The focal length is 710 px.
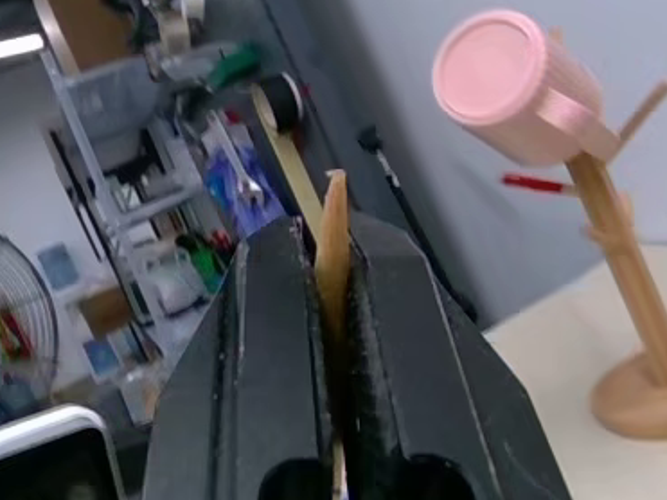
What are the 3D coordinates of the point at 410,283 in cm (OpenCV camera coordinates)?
(0.8, 0.3, 7.7)

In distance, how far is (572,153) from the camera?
50.1 centimetres

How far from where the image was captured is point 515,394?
2.68 inches

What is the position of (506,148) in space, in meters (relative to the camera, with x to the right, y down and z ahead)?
(0.119, -0.071, 0.496)

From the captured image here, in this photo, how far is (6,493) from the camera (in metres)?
0.20

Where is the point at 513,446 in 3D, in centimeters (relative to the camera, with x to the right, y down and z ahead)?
(1.5, 1.7, 6.4)

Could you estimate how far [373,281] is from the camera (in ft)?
0.25

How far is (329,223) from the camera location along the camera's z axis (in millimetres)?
82

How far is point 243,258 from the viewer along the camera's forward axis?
79 millimetres

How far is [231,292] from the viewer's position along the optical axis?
75 mm

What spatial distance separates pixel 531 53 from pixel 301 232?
0.41 meters

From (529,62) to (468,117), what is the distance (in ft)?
0.17

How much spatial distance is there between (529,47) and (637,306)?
0.727 feet

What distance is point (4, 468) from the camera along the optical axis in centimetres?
19.8

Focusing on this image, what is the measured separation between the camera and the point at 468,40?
47.5 cm
